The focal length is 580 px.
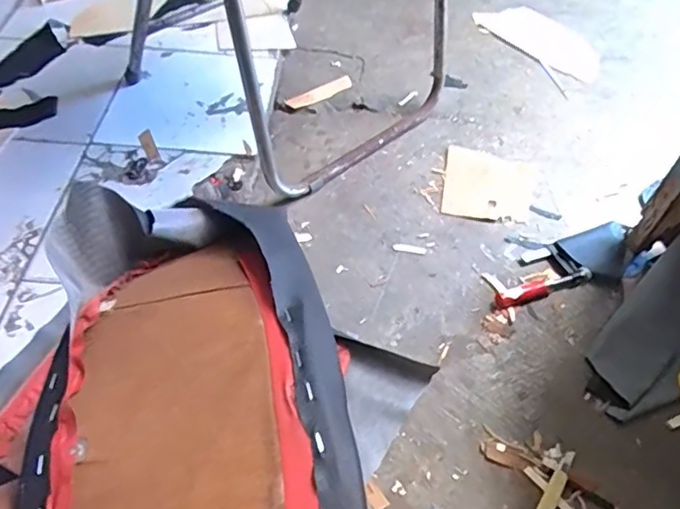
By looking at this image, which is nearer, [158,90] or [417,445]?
[417,445]

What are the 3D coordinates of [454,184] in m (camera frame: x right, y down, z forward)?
(0.196, -0.119, 0.982)

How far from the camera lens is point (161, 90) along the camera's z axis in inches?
43.53

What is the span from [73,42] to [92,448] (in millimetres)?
1109

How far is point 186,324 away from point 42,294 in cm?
54.4

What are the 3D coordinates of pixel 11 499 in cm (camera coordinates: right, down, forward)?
(-17.4, 13.0, 30.6)

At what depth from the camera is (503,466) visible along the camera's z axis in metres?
0.689

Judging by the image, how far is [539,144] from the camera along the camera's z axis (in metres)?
1.053

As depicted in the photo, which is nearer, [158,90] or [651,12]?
[158,90]

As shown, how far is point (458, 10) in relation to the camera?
1.378 m

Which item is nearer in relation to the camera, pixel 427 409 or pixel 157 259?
pixel 157 259

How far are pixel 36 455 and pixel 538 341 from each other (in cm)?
65.8

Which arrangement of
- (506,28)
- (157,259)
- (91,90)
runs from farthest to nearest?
(506,28) → (91,90) → (157,259)

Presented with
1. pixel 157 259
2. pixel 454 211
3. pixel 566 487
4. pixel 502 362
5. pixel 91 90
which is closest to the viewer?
pixel 157 259

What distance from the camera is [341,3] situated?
1.341 metres

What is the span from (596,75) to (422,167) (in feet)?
1.551

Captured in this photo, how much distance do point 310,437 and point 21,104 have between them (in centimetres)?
103.4

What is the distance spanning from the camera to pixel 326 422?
0.981 ft

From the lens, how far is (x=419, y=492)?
0.671 m

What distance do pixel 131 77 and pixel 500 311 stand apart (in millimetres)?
797

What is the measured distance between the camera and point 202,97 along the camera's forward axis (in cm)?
110.2

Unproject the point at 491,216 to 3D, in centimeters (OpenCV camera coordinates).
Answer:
(24.8, -6.2, 94.2)

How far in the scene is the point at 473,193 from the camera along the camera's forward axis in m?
0.964
